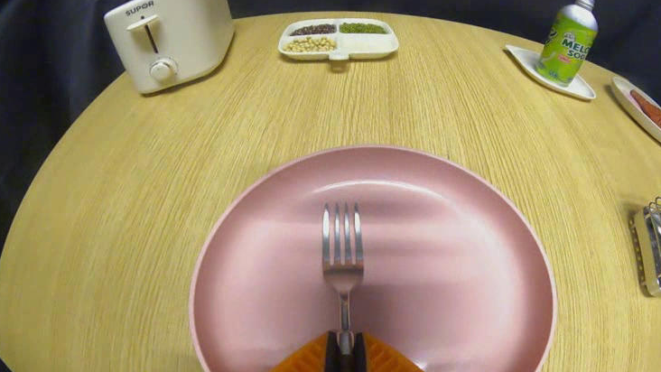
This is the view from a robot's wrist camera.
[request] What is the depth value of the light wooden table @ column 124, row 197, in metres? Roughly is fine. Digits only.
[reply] 0.23
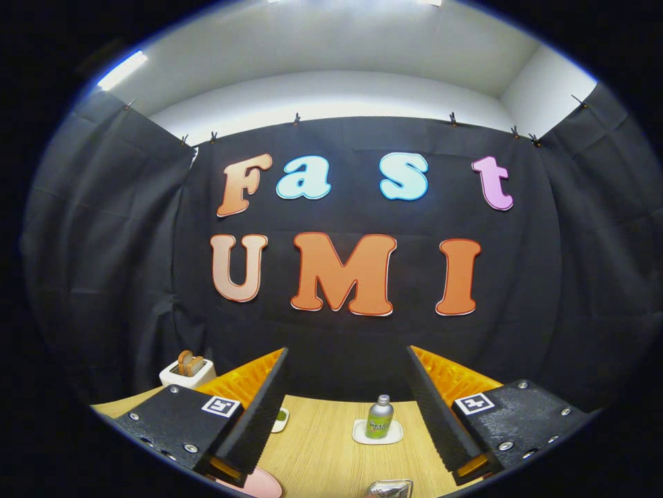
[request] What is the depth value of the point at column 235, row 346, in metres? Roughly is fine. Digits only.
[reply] 0.80
